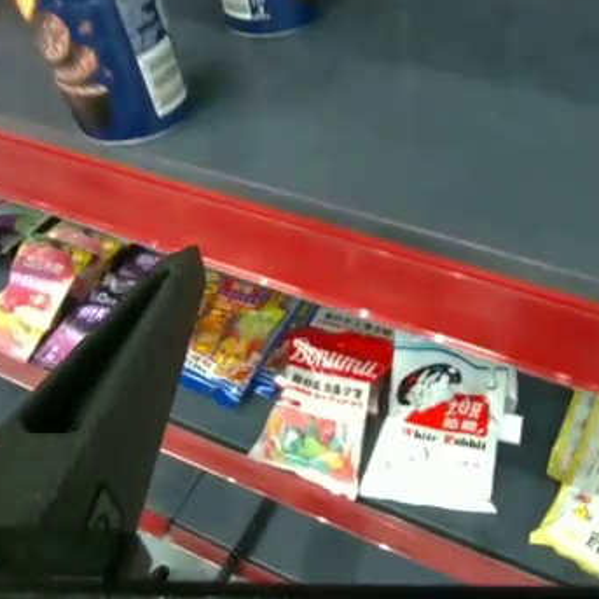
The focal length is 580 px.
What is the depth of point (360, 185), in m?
0.290
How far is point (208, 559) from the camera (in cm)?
98.4
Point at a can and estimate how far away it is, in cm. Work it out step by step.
Location: (93, 13)
Endpoints: (53, 67), (163, 13)
Size in pixels = sqrt((163 - 53)**2 + (67 - 13)**2) = 123 px
Actual size ~ 5.9 cm
Distance from the camera = focal length * actual size / size in pixels = 580 * 5.9 / 123 = 27.8 cm
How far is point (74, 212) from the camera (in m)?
0.329
